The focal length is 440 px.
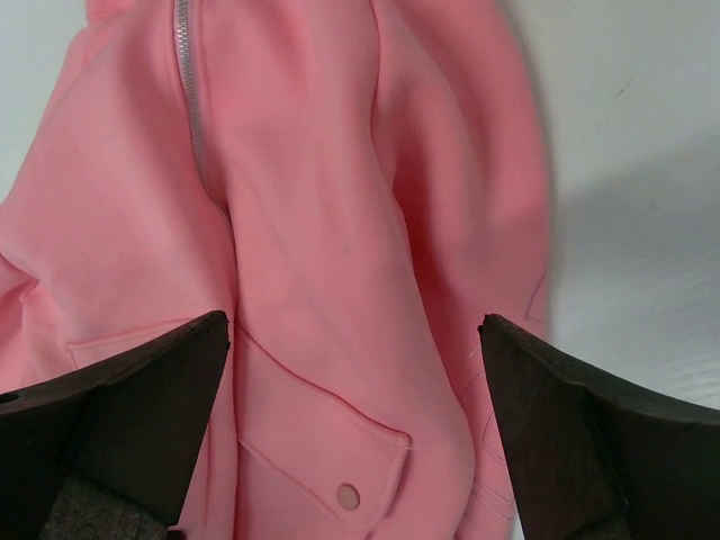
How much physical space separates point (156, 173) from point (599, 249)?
281 millimetres

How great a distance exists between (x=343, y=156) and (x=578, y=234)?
136mm

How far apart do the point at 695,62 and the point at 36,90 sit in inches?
20.59

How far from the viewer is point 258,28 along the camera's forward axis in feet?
0.883

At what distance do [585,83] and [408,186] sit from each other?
4.17 inches

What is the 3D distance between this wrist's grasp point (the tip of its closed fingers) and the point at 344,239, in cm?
10.5

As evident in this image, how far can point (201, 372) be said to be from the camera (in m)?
0.127

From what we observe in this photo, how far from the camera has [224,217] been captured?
0.306 m

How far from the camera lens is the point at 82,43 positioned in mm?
354

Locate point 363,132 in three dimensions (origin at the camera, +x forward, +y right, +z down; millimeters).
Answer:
(247, -3, -75)

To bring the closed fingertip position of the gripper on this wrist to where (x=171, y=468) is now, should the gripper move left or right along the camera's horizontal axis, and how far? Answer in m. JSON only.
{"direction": "left", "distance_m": 0.043}

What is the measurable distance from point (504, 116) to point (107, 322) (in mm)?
326

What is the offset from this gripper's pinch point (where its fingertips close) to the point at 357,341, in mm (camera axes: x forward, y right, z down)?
(103, -2, 23)

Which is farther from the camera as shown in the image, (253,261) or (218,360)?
(253,261)

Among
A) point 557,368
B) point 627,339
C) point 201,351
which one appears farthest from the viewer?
point 627,339

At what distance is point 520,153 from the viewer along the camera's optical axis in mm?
241

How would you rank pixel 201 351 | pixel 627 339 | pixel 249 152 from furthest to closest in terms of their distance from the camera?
pixel 249 152
pixel 627 339
pixel 201 351

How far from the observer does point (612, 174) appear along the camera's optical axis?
227mm

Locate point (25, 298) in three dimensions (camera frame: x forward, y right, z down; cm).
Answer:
(38.2, -30.2, 2.8)

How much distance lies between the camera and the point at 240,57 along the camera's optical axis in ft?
0.913

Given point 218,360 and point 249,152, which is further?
point 249,152

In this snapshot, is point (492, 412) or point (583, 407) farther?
point (492, 412)

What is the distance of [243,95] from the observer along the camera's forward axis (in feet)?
0.923

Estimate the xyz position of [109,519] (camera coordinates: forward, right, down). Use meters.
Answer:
(0.084, -0.050, 0.049)

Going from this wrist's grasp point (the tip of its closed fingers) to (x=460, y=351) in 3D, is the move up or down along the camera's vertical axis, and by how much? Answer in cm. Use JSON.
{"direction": "down", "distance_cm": 3.0}

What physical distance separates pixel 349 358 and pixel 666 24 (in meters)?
0.236

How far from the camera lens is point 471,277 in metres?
0.256
